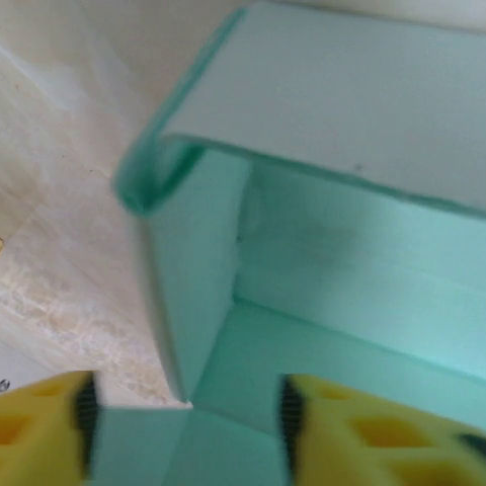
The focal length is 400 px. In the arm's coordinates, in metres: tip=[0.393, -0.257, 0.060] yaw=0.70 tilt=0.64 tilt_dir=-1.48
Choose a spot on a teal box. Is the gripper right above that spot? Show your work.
Teal box: at (318, 189)
Going straight down, the gripper lands at: (250, 247)
Gap right in the image ≈ 0.012 m
Gap up in the image ≈ 0.031 m
Image right, in the arm's axes = (cos(yaw), sin(yaw)) = (cos(0.70), sin(0.70)) = (0.765, 0.644)
Image up, in the arm's axes = (-sin(yaw), cos(yaw)) = (-0.644, 0.765)
Move = gap right × image right + gap up × image up = 0.012 × (0.765, 0.644) + 0.031 × (-0.644, 0.765) = (-0.011, 0.031) m
New position = tip + move = (0.393, -0.257) + (-0.011, 0.031) = (0.382, -0.226) m
Length of the move = √((-0.011)² + 0.031²) = 0.033 m
Lined up (within 0.02 m)? 0.033 ≥ 0.02, so no
